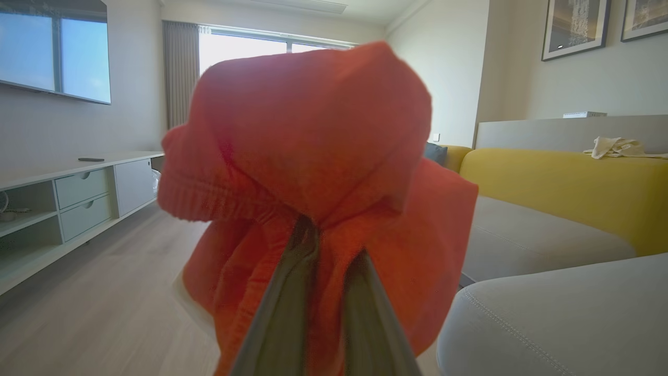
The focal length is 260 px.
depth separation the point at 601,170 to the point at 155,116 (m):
1.65
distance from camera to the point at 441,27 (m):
2.59
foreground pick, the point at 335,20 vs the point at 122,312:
point at 122,312
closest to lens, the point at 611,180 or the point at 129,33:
point at 611,180
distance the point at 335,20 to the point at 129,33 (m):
2.38
